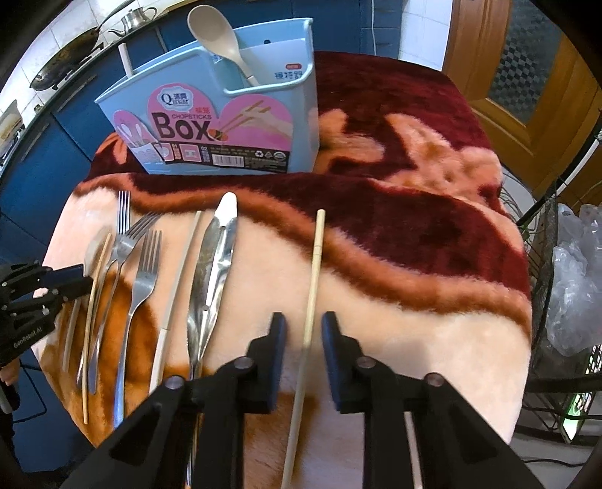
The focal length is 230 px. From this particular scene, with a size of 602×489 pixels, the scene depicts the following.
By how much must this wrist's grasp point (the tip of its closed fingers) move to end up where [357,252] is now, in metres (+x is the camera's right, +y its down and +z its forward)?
(0.032, -0.041, 0.005)

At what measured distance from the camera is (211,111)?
118 millimetres

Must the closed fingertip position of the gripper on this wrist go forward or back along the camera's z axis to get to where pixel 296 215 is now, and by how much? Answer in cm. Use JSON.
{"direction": "forward", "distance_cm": 1.9}

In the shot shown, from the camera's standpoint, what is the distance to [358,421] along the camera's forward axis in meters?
0.099

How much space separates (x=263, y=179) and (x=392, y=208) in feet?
0.313

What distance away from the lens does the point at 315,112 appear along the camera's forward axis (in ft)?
0.505

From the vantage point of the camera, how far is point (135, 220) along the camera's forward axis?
0.551 feet

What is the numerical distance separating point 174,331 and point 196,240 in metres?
0.065

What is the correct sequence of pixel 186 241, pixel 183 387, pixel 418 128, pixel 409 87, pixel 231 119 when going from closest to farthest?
pixel 183 387, pixel 231 119, pixel 186 241, pixel 418 128, pixel 409 87

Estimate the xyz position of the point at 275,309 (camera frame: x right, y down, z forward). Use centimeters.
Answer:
(-1.5, 2.7, 12.7)

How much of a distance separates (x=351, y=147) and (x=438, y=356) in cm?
17.6

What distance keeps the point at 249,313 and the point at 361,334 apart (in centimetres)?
6.4

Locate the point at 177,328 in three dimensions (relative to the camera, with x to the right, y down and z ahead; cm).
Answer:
(-8.1, 4.4, 12.9)

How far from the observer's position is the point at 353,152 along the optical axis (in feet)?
0.604

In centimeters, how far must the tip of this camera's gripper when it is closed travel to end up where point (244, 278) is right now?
4.5

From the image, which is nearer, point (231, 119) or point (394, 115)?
point (231, 119)

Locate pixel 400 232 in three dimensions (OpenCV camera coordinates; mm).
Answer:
(62, -18, 136)

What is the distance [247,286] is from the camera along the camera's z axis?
13.4 cm

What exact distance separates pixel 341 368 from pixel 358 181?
12.4 centimetres

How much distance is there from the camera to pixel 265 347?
0.291 feet

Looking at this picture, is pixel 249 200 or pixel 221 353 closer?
pixel 221 353

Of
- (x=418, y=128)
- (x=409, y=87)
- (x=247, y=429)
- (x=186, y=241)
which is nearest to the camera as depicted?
(x=247, y=429)

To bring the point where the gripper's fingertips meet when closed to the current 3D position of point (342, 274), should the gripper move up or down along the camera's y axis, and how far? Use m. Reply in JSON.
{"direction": "up", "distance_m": 0.029}

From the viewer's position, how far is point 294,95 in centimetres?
10.9

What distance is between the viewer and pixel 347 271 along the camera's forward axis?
0.428ft

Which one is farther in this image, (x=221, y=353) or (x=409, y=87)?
(x=409, y=87)

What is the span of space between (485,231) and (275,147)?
0.163 metres
